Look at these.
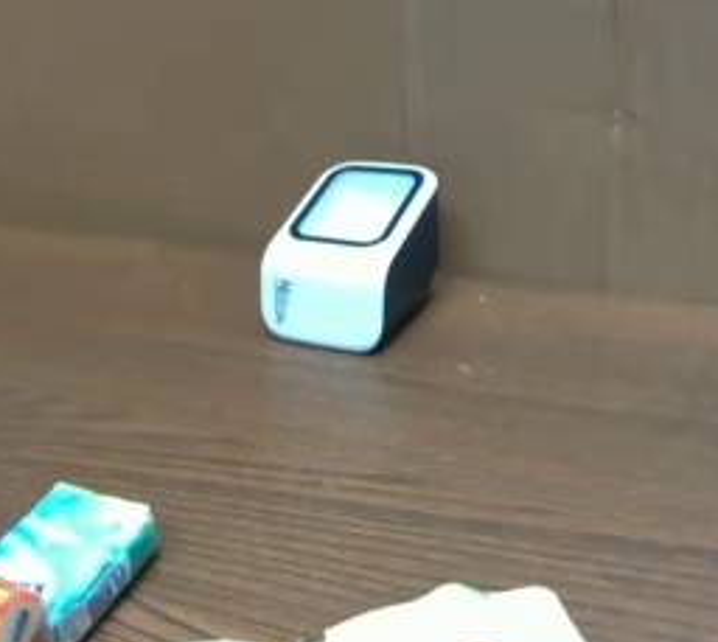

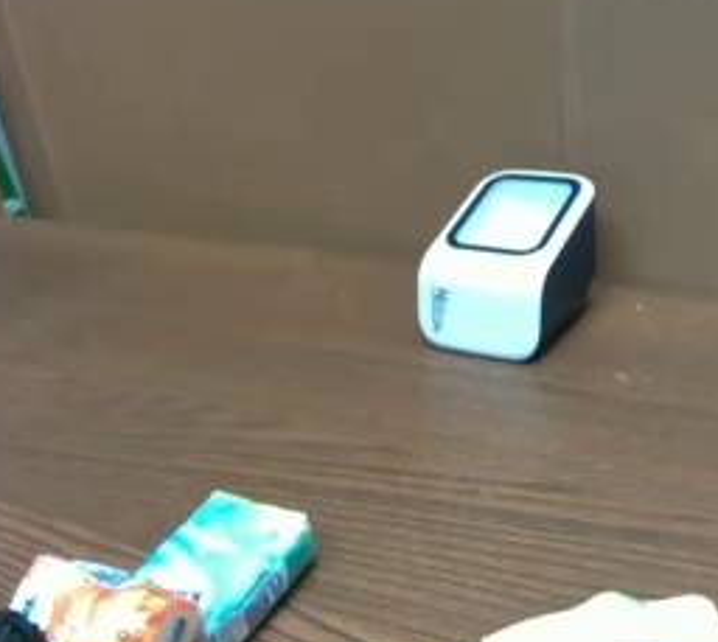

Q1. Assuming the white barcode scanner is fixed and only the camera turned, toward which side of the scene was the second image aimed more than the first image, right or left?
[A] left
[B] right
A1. [A] left

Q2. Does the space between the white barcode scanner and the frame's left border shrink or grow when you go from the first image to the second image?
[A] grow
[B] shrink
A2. [A] grow

